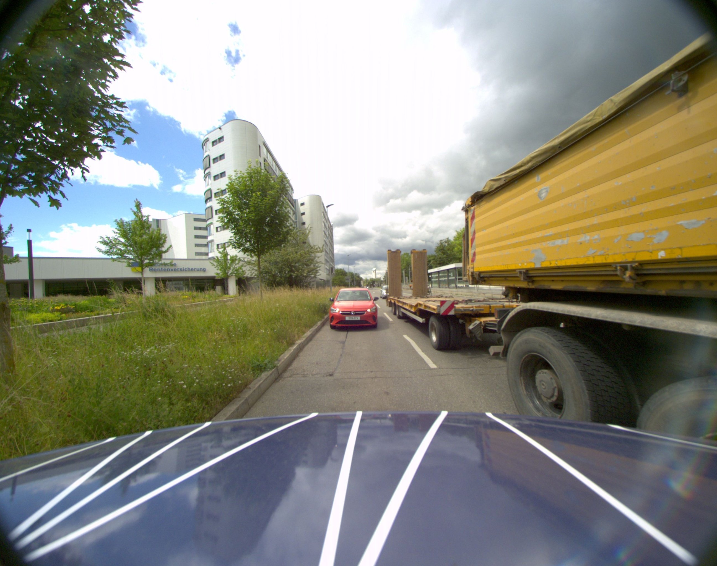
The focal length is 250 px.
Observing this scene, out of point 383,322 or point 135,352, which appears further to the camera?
point 383,322

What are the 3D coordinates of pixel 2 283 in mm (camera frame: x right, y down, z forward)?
(-45319, -229, 31896)

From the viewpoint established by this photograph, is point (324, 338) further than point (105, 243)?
No

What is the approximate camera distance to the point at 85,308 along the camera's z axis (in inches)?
495

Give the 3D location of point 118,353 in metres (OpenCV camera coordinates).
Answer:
(-4.73, 1.32, 4.94)

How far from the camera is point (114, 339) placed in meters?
5.69

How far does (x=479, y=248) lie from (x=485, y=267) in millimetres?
309

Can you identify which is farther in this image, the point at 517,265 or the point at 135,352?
the point at 135,352

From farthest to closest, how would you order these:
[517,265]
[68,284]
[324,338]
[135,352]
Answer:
[68,284], [324,338], [135,352], [517,265]

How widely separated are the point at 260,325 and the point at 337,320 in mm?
2625

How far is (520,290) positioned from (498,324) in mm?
738

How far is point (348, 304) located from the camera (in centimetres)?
939

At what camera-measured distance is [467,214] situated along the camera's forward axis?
3.51 m

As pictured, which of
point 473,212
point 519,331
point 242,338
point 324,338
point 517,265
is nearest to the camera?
point 517,265

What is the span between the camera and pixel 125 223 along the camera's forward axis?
15234mm

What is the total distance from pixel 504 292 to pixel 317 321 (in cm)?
782

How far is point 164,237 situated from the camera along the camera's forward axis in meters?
16.7

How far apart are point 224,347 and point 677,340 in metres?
5.88

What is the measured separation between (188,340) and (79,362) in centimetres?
161

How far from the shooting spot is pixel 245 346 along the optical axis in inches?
222

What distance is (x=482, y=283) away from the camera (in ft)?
10.4

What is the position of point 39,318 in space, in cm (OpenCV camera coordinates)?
(-1298, 134, 1021)

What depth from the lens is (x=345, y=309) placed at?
863cm
